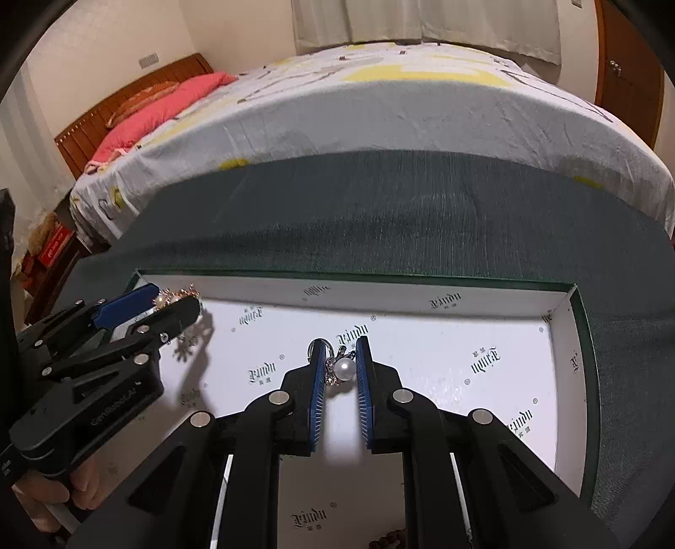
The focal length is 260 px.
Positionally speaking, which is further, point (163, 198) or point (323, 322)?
point (163, 198)

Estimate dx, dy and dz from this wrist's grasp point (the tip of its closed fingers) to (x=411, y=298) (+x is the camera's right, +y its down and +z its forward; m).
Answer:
(0.037, -0.028, 0.007)

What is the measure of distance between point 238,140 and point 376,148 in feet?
0.781

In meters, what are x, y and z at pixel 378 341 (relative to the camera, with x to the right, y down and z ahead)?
(0.021, 0.033, 0.143)

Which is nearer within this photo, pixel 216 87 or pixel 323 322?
pixel 323 322

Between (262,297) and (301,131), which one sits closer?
(262,297)

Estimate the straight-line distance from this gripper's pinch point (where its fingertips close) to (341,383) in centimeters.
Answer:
1.8

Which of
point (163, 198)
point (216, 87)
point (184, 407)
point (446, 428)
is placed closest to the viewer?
point (446, 428)

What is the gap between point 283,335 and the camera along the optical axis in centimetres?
15.7

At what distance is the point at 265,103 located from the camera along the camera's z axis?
0.324 meters

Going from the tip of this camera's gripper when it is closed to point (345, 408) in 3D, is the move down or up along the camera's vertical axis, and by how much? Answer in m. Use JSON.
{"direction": "down", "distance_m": 0.029}

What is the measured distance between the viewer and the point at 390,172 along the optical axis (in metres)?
0.266

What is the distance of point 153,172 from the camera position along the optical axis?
463 millimetres

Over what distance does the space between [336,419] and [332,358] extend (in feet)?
0.112

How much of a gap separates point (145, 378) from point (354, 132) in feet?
1.153

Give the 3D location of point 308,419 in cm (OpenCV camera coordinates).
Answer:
(-1.0, 4.0, 6.9)

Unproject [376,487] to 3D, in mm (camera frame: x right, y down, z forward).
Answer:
(18, 100, 97)

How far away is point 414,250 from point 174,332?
175 millimetres

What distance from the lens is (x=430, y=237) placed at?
0.659 ft

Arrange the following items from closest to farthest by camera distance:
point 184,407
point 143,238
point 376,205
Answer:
point 184,407, point 376,205, point 143,238

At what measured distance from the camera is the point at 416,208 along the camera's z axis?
0.225 metres

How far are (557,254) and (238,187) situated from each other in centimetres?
38.4

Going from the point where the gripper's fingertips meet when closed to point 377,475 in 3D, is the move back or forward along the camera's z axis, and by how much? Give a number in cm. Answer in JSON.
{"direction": "back", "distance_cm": 2.8}

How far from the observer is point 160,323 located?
0.375 feet

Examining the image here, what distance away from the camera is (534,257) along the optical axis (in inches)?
6.52

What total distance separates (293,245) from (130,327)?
0.497 ft

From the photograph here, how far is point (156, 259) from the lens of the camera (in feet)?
0.810
